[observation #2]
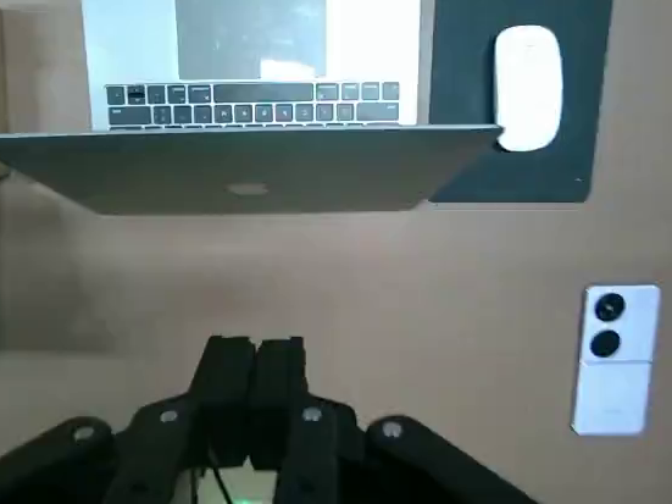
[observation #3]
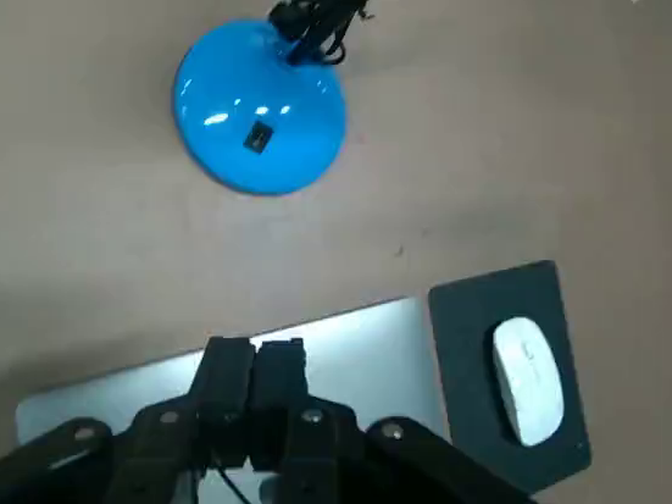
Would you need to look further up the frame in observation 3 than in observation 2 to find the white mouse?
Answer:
no
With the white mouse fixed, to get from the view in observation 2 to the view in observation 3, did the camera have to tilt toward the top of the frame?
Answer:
yes
